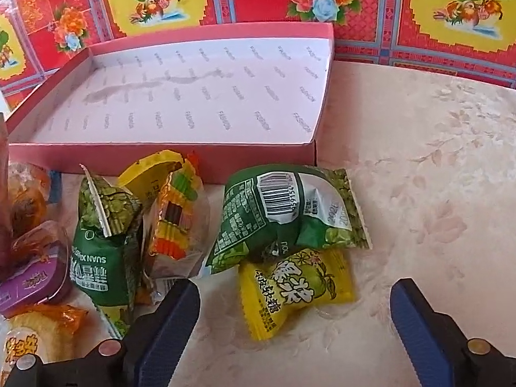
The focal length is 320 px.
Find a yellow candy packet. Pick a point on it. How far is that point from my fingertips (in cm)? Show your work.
Where the fingertips would meet: pixel (299, 286), depth ≈ 12.9 cm
Yellow candy packet: pixel (308, 277), depth ≈ 11.4 cm
Forward = object depth - fingertip depth = 11.4 - 12.9 = -1.5 cm
Right of the fingertips ≈ 0.3 cm
Down from the fingertips ≈ -0.7 cm
Total distance = sqrt(forward^2 + right^2 + down^2) = sqrt((-1.5)^2 + 0.3^2 + (-0.7)^2) = 1.7 cm
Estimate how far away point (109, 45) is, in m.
0.276
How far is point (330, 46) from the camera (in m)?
0.242
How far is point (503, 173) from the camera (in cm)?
16.4
